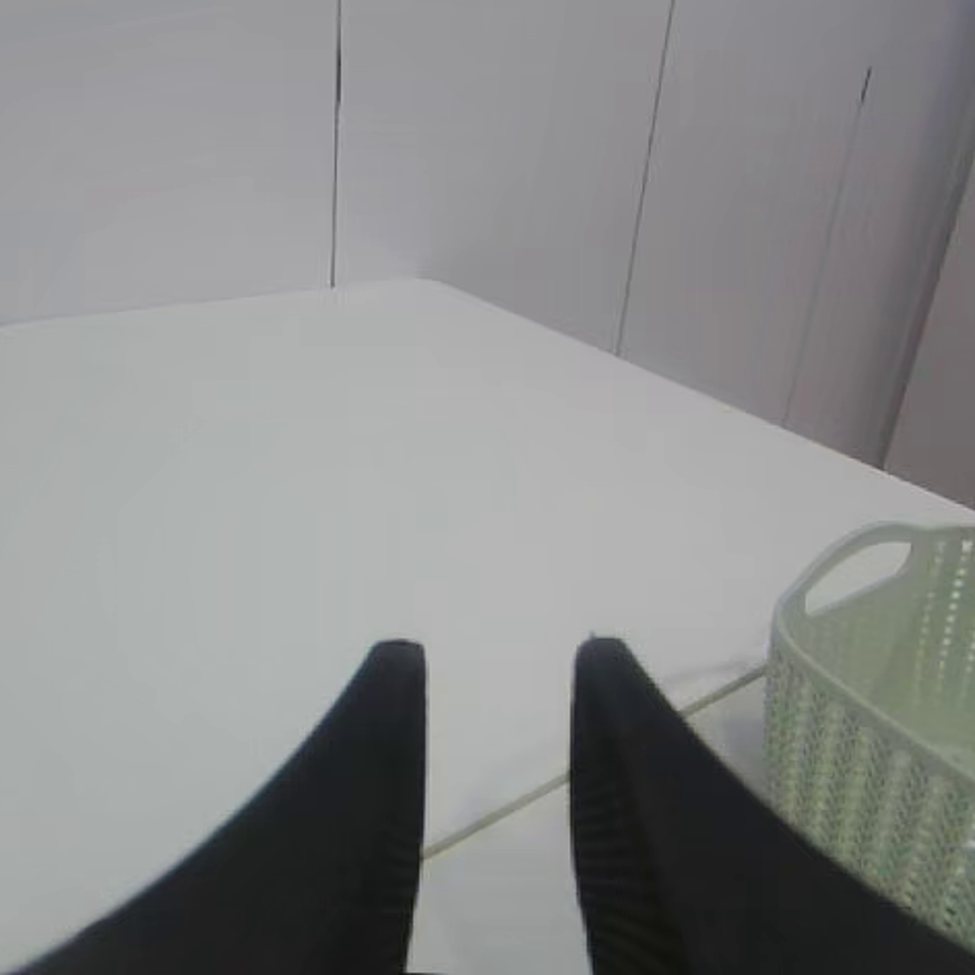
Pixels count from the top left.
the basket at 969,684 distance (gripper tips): 34.4 cm
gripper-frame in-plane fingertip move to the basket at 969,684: right by 18.7 cm, down by 15.9 cm
